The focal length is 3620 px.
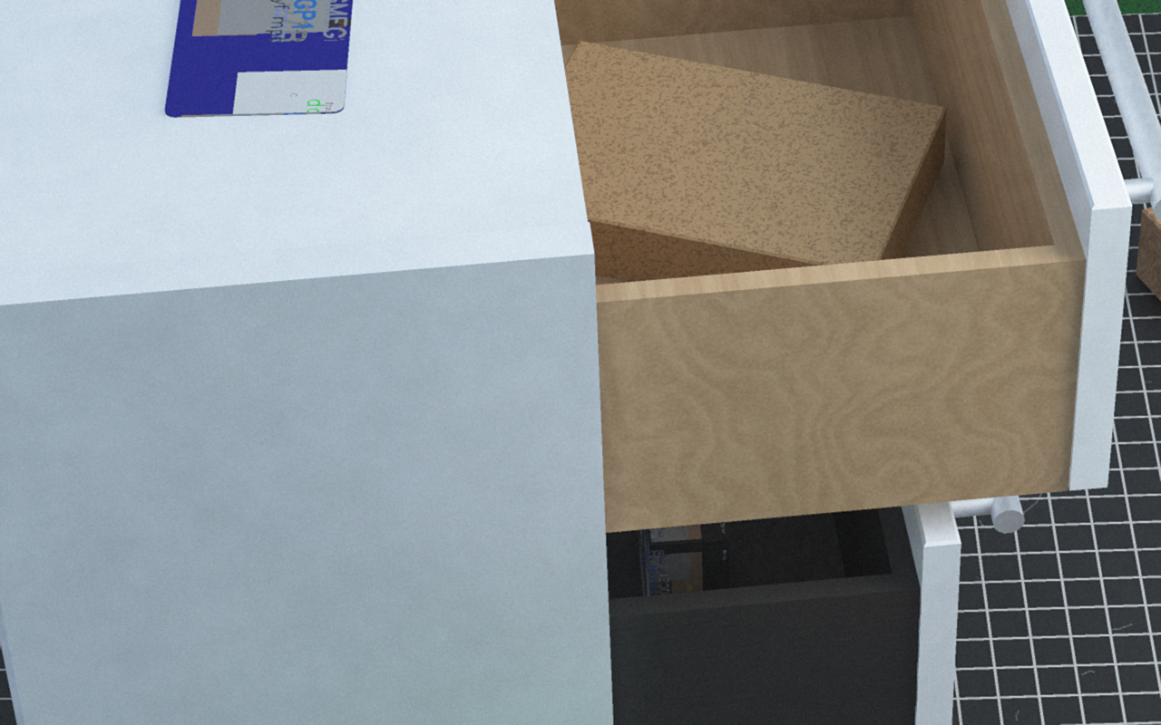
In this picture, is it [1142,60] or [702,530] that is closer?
[702,530]

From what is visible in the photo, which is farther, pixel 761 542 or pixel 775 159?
pixel 761 542

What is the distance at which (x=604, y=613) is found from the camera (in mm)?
1129

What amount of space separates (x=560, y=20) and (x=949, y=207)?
0.167 meters

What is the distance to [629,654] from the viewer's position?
1176 mm

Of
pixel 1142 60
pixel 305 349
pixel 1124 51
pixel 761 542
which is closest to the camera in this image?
pixel 305 349

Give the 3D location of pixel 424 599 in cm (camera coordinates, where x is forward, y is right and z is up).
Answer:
(111.7, -4.8, -7.3)

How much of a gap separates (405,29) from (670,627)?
0.698 ft

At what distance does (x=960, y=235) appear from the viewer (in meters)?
1.236

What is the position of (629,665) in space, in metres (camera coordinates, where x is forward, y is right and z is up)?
(1.179, 0.016, -0.099)

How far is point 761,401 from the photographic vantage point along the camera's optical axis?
3.634ft

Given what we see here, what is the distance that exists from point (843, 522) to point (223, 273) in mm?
341

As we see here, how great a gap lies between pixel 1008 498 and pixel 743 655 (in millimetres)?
122

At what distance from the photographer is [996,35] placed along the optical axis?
1.166 meters

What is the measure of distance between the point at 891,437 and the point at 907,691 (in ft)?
0.383

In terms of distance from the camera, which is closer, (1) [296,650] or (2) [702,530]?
(1) [296,650]

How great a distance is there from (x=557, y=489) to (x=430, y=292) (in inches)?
3.50

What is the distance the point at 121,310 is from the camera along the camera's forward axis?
1.029 metres

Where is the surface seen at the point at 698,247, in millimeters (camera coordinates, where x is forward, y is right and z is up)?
(1202, 39, 38)

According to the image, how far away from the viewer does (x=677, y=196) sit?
1217 millimetres

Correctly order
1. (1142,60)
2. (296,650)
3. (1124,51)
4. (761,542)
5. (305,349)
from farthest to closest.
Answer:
(1142,60) → (761,542) → (1124,51) → (296,650) → (305,349)

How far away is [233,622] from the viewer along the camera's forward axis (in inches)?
43.94

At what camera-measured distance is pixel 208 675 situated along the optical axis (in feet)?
3.709
